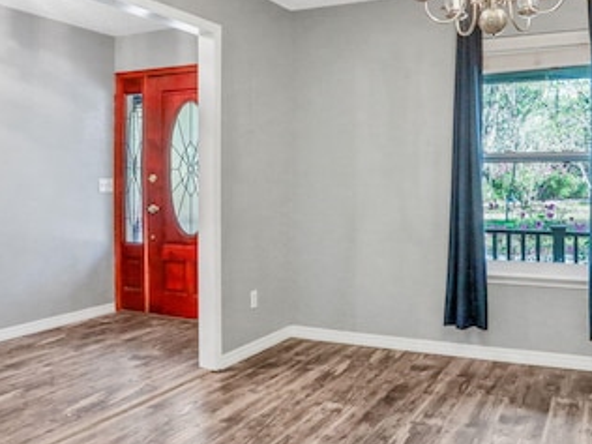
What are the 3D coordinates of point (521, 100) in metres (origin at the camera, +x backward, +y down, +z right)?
(-4.12, -0.88, 1.63)

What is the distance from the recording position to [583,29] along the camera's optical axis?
375cm

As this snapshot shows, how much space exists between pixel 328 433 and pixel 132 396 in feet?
4.15

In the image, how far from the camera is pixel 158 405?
137 inches

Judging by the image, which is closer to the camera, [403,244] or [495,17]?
[495,17]

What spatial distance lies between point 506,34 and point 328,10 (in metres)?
1.44

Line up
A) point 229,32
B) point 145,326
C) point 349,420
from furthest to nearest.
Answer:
point 145,326
point 229,32
point 349,420

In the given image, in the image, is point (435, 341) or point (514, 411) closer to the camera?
point (514, 411)

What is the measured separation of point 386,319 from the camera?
4560 mm

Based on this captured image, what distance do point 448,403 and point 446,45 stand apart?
2.45 m

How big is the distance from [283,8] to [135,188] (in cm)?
229

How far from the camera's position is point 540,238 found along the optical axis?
4162 millimetres

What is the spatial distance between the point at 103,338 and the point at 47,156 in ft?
5.35

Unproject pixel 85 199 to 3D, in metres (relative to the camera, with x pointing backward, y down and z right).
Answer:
(-5.58, -0.22, -1.91)

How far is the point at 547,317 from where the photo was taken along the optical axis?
399 cm

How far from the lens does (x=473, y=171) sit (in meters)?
4.03

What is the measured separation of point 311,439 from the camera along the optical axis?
2.99 m

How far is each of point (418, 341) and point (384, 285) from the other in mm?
480

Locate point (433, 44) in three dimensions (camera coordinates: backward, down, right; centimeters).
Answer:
(-423, -131, 102)

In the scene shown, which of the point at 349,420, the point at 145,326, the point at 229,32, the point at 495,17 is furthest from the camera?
the point at 145,326

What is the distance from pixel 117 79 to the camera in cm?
579

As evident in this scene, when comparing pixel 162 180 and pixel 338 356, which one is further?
pixel 162 180

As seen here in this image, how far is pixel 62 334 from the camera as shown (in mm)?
5085
